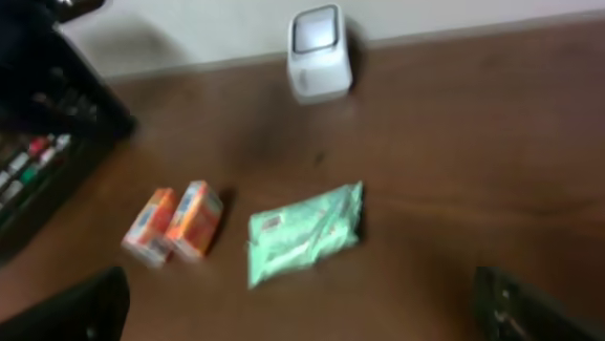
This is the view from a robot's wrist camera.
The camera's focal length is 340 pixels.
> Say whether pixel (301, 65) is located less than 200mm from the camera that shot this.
Nope.
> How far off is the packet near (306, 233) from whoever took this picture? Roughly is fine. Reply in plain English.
Estimated at 344mm.
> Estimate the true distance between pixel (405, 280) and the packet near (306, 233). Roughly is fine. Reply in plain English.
Roughly 102mm.
